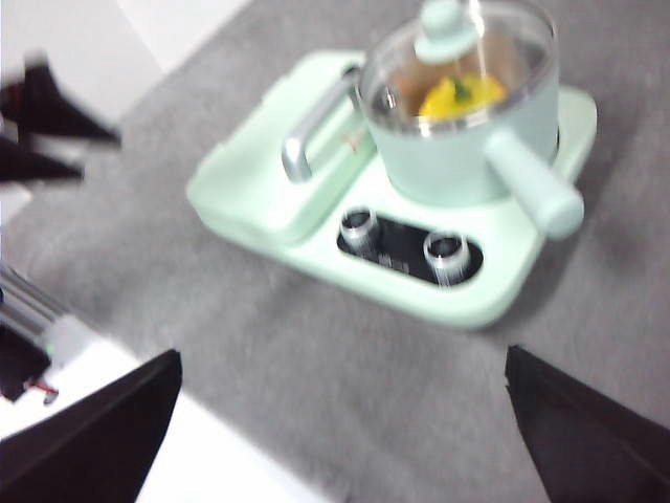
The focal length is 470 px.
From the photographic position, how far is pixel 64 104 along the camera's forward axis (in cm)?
33.3

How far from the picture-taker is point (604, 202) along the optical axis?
0.419m

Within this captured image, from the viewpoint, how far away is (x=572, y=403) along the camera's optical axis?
0.091 metres

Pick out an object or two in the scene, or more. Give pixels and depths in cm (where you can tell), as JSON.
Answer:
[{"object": "yellow pumpkin", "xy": [461, 96], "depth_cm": 38.8}, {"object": "glass lid", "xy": [513, 43]}, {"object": "steamer", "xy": [461, 147], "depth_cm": 34.5}]

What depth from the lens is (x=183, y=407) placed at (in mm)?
438

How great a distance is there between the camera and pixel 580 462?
9.0 cm

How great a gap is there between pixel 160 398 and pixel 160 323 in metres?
0.439

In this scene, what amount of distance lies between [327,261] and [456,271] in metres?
0.117

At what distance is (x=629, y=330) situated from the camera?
13.59 inches

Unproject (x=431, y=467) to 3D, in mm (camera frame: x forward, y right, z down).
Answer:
(333, 62, 153)

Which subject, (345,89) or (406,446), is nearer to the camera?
(406,446)

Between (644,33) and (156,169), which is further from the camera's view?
(156,169)

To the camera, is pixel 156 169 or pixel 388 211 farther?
pixel 156 169

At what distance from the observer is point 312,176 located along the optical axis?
1.430 feet

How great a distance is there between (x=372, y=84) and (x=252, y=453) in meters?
0.322

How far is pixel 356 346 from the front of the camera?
0.415 m

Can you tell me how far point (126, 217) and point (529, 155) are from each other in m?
0.557

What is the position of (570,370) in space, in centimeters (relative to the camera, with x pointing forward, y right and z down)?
(34.2, 16.3, 8.7)
